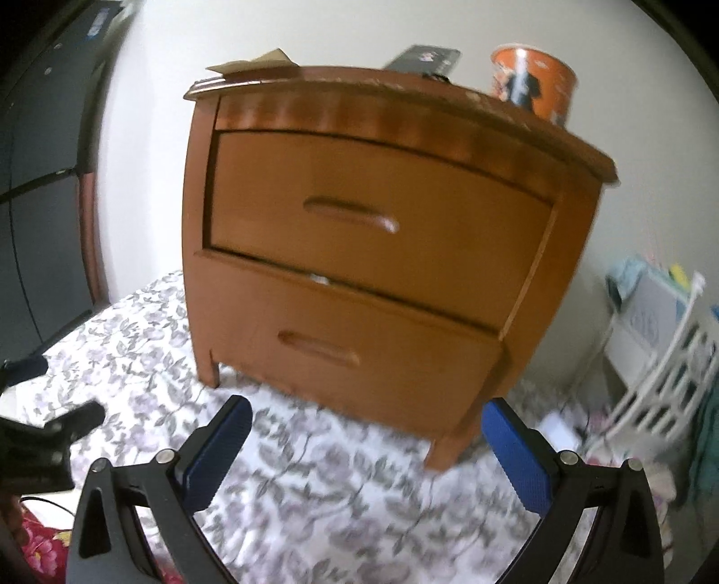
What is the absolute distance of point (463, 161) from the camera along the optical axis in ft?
0.690

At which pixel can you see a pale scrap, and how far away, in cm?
(320,280), 30.0 cm

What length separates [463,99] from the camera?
0.529 feet

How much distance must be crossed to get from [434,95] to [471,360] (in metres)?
0.258

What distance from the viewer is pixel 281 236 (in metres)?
0.290

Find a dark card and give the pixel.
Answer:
(425, 61)

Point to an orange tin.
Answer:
[535,81]

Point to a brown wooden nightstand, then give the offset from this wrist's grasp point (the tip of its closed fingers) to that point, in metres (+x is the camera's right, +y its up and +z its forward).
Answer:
(373, 252), offset (0.009, 0.102, 0.146)

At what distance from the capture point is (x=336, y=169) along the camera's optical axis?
0.243 m

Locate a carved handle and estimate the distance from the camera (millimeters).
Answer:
(351, 214), 263 millimeters

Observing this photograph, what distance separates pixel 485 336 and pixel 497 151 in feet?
0.612

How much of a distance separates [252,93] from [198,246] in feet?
0.675

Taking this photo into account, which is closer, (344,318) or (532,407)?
(344,318)

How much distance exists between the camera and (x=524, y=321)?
261 millimetres

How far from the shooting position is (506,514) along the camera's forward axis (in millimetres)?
328

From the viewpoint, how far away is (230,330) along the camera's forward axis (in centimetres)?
34.7

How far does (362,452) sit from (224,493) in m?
0.229

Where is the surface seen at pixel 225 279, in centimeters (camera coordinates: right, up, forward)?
(-17.0, 4.6, 30.8)

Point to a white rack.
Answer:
(665, 360)

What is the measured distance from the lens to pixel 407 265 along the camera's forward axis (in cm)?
27.3

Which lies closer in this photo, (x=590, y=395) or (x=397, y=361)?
(x=397, y=361)

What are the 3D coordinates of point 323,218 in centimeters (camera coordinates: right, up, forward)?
(-4.1, 10.1, 27.0)
